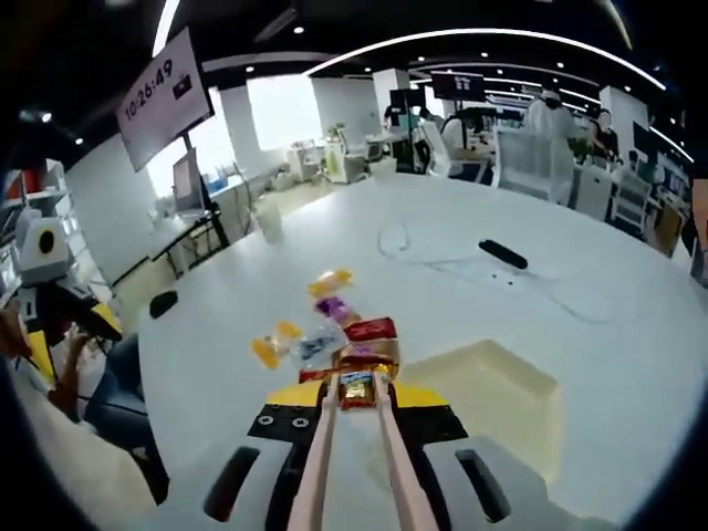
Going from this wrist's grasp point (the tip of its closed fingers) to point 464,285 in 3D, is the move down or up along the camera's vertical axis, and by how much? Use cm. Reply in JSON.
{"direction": "up", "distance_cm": 3.5}

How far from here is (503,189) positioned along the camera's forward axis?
0.748 m

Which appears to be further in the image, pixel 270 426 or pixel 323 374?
pixel 323 374

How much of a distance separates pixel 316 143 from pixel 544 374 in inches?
189.39

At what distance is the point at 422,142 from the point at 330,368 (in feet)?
14.371

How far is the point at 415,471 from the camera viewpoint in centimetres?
4.6

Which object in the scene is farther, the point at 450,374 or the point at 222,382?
the point at 222,382

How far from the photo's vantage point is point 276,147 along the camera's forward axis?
4172 millimetres

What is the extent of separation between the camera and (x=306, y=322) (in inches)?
14.38

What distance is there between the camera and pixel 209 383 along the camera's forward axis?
28.0cm

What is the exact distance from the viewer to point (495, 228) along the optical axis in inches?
20.30

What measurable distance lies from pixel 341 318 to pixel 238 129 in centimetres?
488.2

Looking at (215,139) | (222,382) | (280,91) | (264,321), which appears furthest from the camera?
(280,91)

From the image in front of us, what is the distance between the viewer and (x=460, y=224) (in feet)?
1.819

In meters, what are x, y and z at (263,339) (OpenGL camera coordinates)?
(-0.141, -0.097, -0.322)

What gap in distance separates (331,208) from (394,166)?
42.6 centimetres

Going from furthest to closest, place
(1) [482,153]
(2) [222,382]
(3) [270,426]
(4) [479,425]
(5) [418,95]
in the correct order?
(5) [418,95]
(1) [482,153]
(2) [222,382]
(4) [479,425]
(3) [270,426]

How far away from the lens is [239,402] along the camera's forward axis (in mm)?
255

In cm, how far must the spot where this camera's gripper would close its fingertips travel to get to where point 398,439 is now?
6.8

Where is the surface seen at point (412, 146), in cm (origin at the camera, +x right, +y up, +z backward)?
(95.8, 226.8, -365.3)

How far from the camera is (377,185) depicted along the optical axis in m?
0.917

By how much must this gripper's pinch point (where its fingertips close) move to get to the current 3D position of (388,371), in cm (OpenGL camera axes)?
(2.6, -6.2, -13.8)

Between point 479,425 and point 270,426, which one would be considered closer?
point 270,426

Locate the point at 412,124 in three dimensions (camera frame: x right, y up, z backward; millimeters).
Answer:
(910, 2528, -3304)

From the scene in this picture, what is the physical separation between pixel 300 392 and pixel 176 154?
462.5cm

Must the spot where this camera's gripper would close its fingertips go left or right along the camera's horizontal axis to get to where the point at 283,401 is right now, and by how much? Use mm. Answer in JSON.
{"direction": "left", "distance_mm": 41}

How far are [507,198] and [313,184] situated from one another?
410.2 centimetres
